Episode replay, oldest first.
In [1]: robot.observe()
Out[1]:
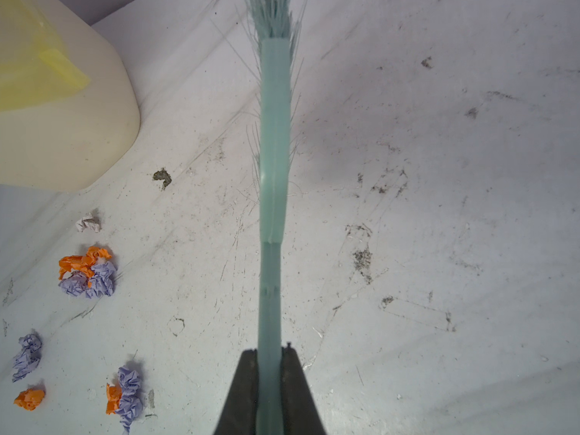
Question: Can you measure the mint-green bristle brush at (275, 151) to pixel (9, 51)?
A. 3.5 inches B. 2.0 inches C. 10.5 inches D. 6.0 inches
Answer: C. 10.5 inches

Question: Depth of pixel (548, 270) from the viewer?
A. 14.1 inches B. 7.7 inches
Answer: B. 7.7 inches

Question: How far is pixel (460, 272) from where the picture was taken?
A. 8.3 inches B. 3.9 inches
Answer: A. 8.3 inches

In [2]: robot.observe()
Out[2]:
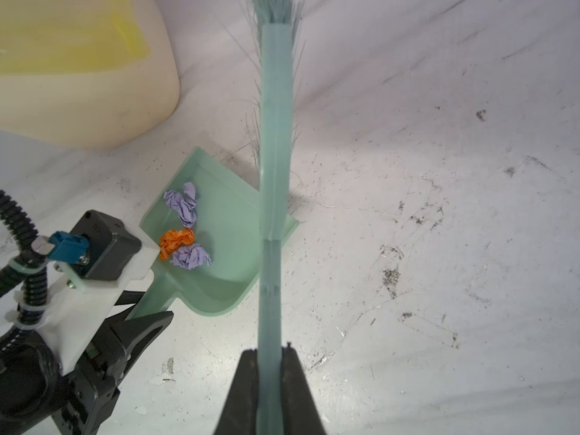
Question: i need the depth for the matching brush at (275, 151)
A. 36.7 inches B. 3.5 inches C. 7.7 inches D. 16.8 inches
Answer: B. 3.5 inches

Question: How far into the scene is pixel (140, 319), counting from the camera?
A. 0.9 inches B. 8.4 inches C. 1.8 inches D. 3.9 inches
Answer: B. 8.4 inches

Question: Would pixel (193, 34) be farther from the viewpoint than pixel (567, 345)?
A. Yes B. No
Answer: A. Yes

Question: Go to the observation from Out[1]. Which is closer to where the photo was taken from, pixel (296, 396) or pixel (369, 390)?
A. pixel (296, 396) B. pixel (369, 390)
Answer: A. pixel (296, 396)

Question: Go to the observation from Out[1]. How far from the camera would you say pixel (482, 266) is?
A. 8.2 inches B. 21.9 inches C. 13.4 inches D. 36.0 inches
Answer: A. 8.2 inches

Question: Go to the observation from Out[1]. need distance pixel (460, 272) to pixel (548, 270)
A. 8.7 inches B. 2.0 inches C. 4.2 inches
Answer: B. 2.0 inches

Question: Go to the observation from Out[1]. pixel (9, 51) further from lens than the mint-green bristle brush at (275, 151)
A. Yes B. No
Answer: A. Yes

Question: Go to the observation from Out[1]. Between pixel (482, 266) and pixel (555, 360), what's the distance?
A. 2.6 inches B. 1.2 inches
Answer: A. 2.6 inches

